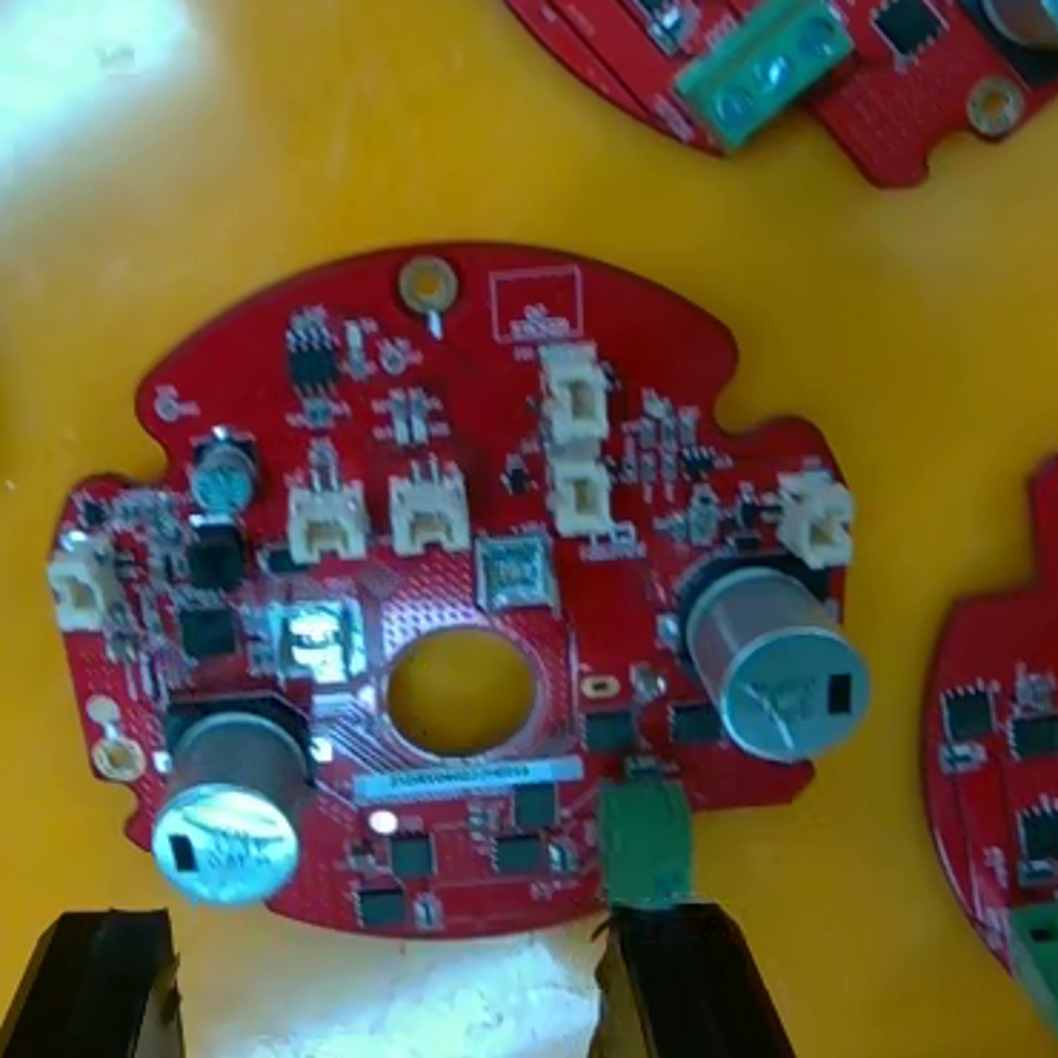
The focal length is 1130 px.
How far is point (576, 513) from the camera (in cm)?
12.1
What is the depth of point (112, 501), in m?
0.126
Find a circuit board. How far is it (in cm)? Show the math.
Position in the image: (367, 461)
Edges: (55, 589), (842, 589)
Size in the image = 842 - 55 = 787 px
Actual size ≈ 8.9 cm
Depth = focal length × actual size / size in the image = 1130 × 8.9 / 787 = 12.8 cm
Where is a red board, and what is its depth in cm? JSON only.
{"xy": [1019, 716], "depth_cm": 14.0}
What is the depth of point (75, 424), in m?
0.137
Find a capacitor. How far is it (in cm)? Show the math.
Position in the image: (770, 664)
Edges: (732, 572), (822, 751)
Size in the image = √((822 - 732)² + (751 - 572)²) = 200 px
Actual size ≈ 2.1 cm
Depth = focal length × actual size / size in the image = 1130 × 2.1 / 200 = 11.9 cm
